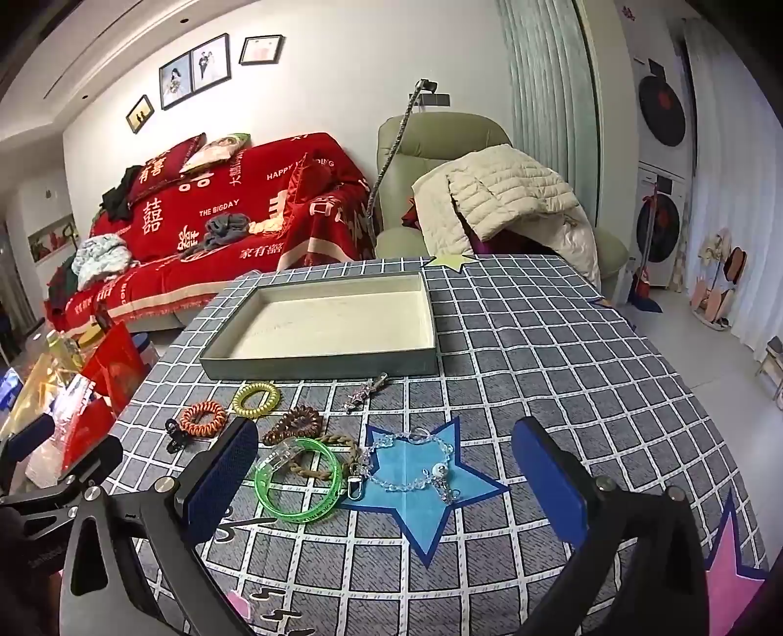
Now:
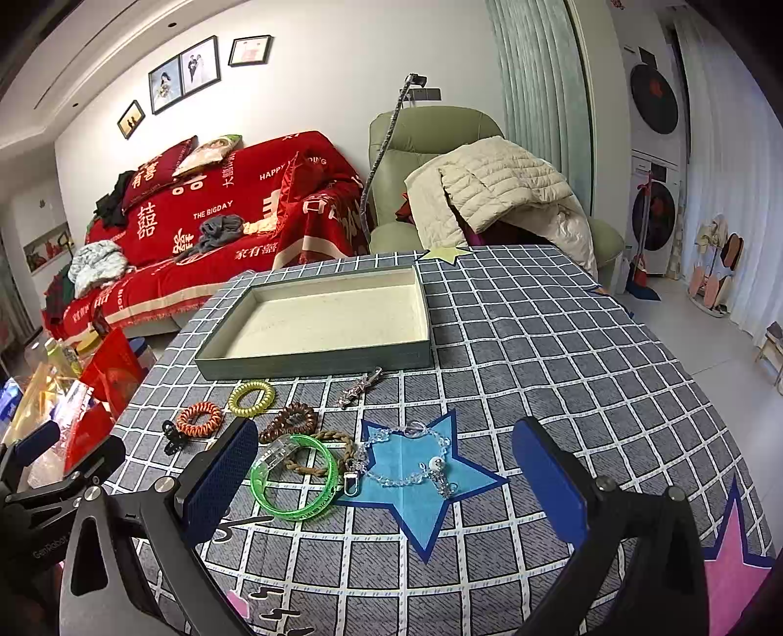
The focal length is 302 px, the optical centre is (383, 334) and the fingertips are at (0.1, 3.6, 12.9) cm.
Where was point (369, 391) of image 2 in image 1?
[374, 396]
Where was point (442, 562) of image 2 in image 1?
[443, 567]
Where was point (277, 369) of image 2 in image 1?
[282, 371]
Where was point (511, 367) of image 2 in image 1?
[514, 376]
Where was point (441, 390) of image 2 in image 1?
[445, 397]
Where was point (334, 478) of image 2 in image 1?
[339, 482]
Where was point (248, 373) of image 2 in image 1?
[253, 374]
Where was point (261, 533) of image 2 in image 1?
[264, 534]
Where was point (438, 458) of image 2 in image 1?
[441, 465]
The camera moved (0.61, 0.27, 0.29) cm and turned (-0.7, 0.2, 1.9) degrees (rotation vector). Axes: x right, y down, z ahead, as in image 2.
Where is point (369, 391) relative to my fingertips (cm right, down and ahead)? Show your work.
Match in image 1: (374, 396)
Lens distortion: small
With the camera's turn undone = (374, 396) rotated by (0.7, -0.2, -1.9) degrees = (375, 392)
Parallax in x = 375 − 369 = 6 px, too small to triangulate
Estimated depth ≈ 30.5 cm
Right of the camera = (x − centre x) × depth / focal length = (369 − 383) × 30.5 / 302 = -1.4 cm
Down from the camera = (y − centre y) × depth / focal length = (391 − 334) × 30.5 / 302 = 5.8 cm
From the fingertips = (right, down, depth) − fingertips = (-1.4, 5.8, 30.5) − (0.1, 3.6, 12.9) = (-1.5, 2.2, 17.6) cm
Between the fingers? no
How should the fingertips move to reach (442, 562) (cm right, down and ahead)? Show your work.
Match in image 1: (443, 567)
Lens distortion: too large to triangulate
Estimated depth ≈ 15.6 cm
Right of the camera ≈ 4.0 cm
Down from the camera ≈ 15.3 cm
From the fingertips = (right, down, depth) − fingertips = (4.0, 15.3, 15.6) − (0.1, 3.6, 12.9) = (3.9, 11.7, 2.7) cm
Between the fingers? no
